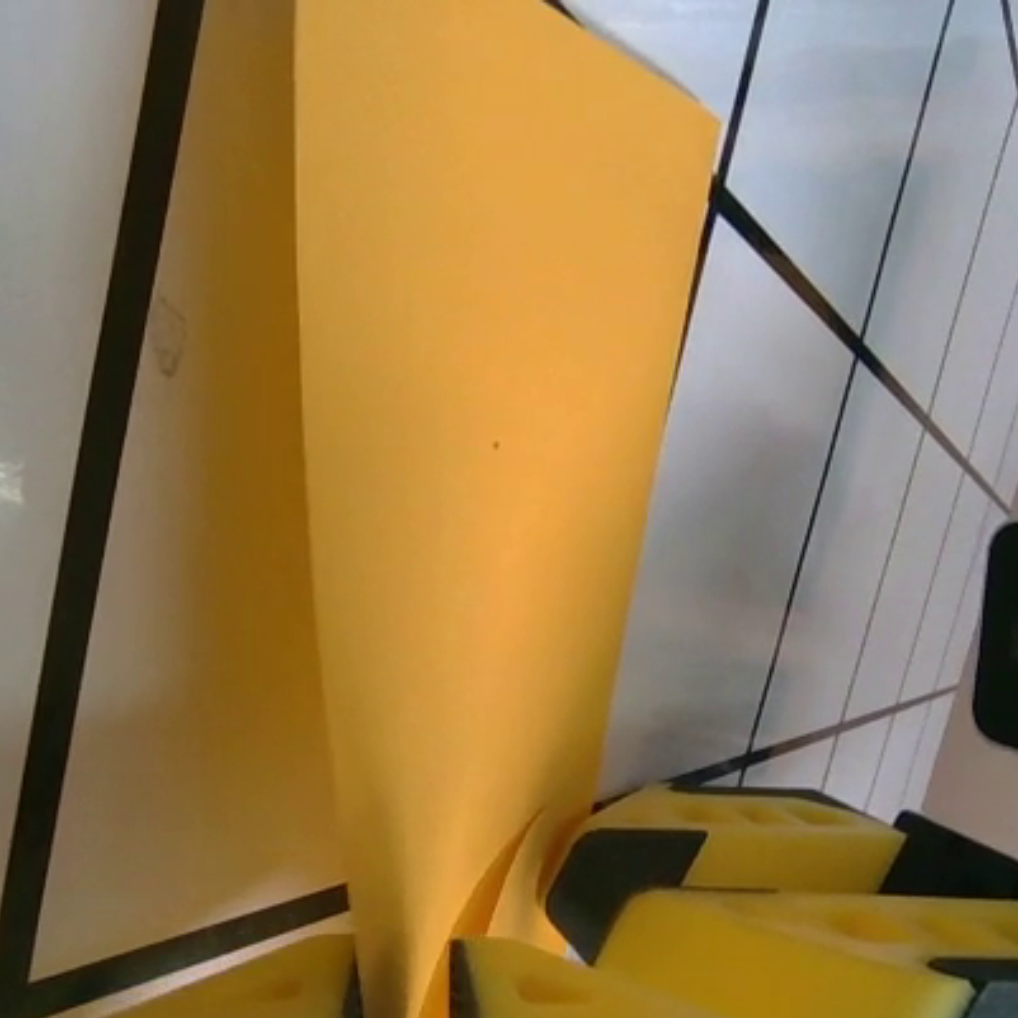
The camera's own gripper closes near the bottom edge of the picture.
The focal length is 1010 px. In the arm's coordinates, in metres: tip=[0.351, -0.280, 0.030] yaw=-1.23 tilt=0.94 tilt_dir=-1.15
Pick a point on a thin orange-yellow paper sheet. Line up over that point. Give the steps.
Thin orange-yellow paper sheet: pixel (501, 178)
Going straight down, the gripper lands at: (392, 969)
Error right in the image: about 0.034 m
Error up in the image: about 0.070 m
Image right, in the arm's axes = (cos(yaw), sin(yaw)) = (cos(-1.23), sin(-1.23)) = (0.334, -0.942)
Image up, in the arm's axes = (-sin(yaw), cos(yaw)) = (0.942, 0.334)
Move = error right * image right + error up * image up = 0.034 * (0.334, -0.942) + 0.070 * (0.942, 0.334) = (0.077, -0.009) m
Goal = tip + move = (0.351, -0.280) + (0.077, -0.009) = (0.428, -0.289) m
Length of the move = sqrt(0.077^2 + (-0.009)^2) = 0.078 m
Already lined up (within 0.02 m)? 0.078 >= 0.02, so no
